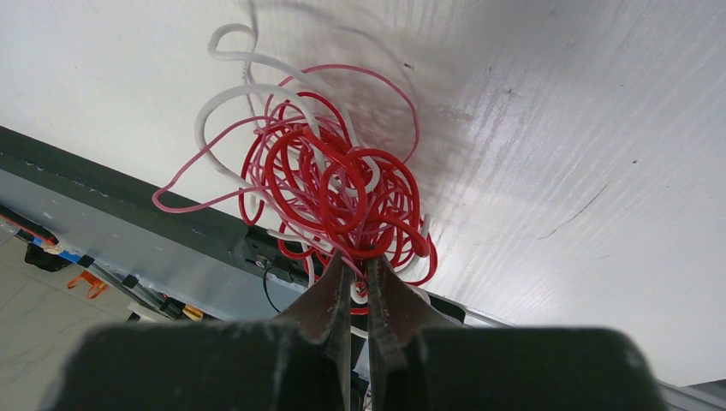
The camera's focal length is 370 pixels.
(1) Identify the one closer to the camera: the point at (383, 109) or the point at (623, 84).
Solution: the point at (623, 84)
(2) is the camera less than 0.76 inches away from the point at (236, 343)
Solution: no
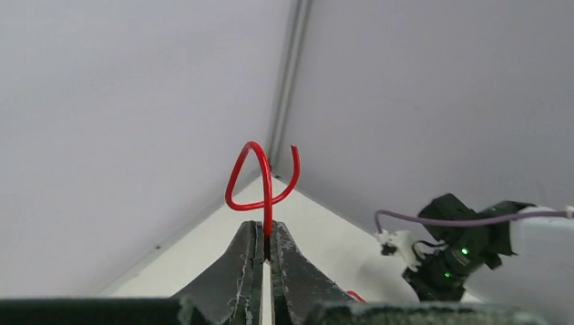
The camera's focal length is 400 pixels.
(3) Identify the one closer to the camera: the point at (483, 17) or the point at (45, 198).
Solution: the point at (45, 198)
(4) is the camera less than 10 inches away from the point at (127, 208)
Solution: no
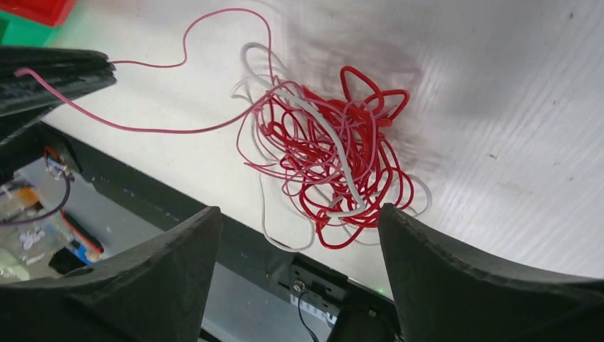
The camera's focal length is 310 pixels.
(5) Identify the one closer to the camera: the point at (323, 120) or the point at (111, 101).
Solution: the point at (323, 120)
(6) is the camera less than 5 inches away from the point at (303, 22)
Solution: no
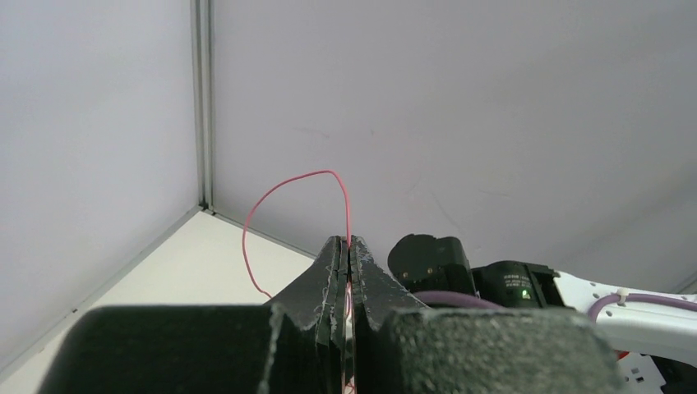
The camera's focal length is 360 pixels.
(7) Identify the one closer to the camera: the point at (190, 233) or the point at (634, 340).
Solution: the point at (634, 340)
(8) is the camera less than 45 inches away from the point at (95, 72)
Solution: yes
